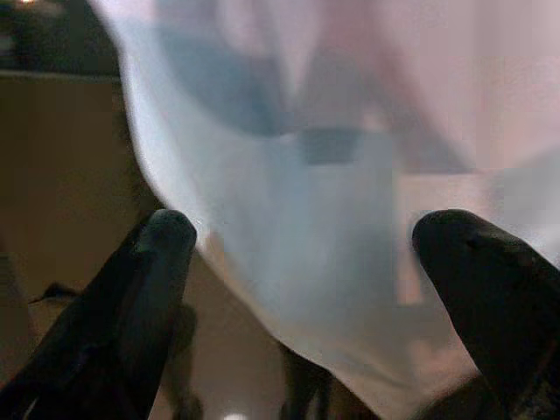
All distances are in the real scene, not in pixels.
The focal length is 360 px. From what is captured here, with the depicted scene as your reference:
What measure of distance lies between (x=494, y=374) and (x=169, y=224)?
7.9cm

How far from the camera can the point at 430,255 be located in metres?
0.095

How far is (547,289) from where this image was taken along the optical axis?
0.061 meters

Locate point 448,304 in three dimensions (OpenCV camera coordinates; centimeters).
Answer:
(4.2, 2.5, 8.8)

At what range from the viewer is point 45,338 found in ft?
0.191

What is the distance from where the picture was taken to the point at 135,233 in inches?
3.23

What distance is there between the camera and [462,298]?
8.2 cm

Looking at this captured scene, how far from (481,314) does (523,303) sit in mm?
13

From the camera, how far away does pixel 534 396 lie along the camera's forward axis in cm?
6.2

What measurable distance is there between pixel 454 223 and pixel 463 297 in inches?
0.70

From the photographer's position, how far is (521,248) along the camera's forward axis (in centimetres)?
7.0

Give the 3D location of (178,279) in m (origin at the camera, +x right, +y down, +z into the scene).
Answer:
(-0.025, 0.018, 0.085)

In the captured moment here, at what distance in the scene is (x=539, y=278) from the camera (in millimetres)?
62

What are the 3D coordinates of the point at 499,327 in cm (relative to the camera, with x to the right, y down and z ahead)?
(4.4, 2.4, 7.1)

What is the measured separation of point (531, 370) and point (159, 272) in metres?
0.072

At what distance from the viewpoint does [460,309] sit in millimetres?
83
